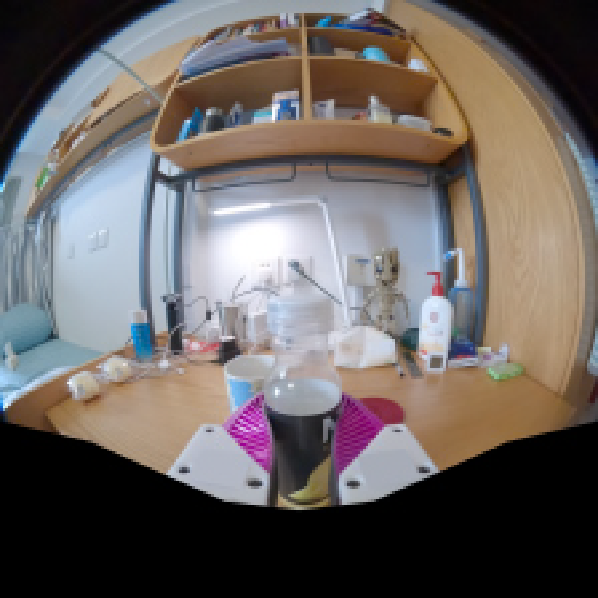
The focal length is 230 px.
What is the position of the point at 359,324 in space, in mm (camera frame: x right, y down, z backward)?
(156, 71, -607)

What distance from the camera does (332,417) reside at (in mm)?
110

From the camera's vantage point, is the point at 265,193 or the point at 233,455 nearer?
the point at 233,455

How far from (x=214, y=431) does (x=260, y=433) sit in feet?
0.07

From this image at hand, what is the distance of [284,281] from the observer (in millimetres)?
690

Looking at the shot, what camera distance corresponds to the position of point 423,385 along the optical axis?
35.5 centimetres

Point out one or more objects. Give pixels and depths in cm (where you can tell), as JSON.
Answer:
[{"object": "pale blue cup", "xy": [252, 377]}, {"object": "clear plastic jug", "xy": [300, 308]}, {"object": "white pump bottle", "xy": [436, 321], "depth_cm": 43.8}]

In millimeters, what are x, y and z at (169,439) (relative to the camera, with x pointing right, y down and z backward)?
(-168, 181, -220)

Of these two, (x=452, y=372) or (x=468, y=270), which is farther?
(x=468, y=270)

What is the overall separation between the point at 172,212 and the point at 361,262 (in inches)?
25.42

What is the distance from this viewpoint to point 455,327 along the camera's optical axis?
0.58 metres

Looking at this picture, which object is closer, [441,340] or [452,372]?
[452,372]

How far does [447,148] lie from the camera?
15.56 inches

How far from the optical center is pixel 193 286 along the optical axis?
2.348 feet

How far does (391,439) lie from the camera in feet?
0.27

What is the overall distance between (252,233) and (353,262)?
315 millimetres

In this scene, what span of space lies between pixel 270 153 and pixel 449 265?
0.60 metres

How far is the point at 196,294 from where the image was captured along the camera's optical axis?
28.26 inches
